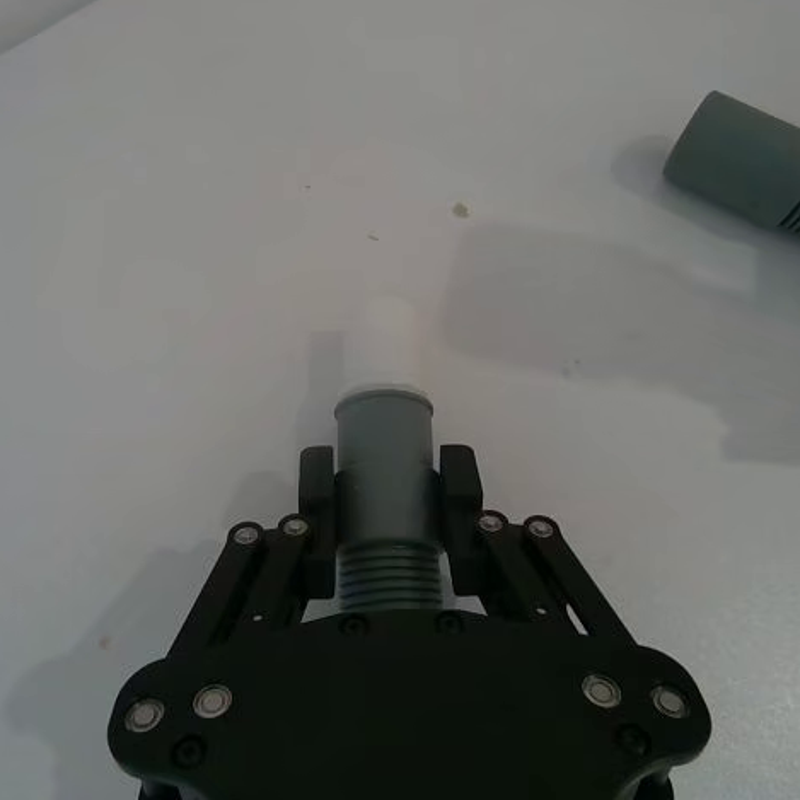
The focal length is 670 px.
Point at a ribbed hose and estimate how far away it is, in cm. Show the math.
Position in the image: (382, 577)
Endpoints: (341, 579), (439, 574)
Size in pixels = √((439 - 341)² + (579 - 574)²) = 98 px
Actual size ≈ 2.2 cm
Depth = focal length · actual size / size in pixels = 670 · 2.2 / 98 = 15.0 cm
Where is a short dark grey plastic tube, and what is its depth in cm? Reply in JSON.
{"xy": [742, 159], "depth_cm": 21.1}
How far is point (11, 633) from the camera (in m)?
0.163
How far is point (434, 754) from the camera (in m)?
0.090
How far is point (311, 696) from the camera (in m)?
0.099
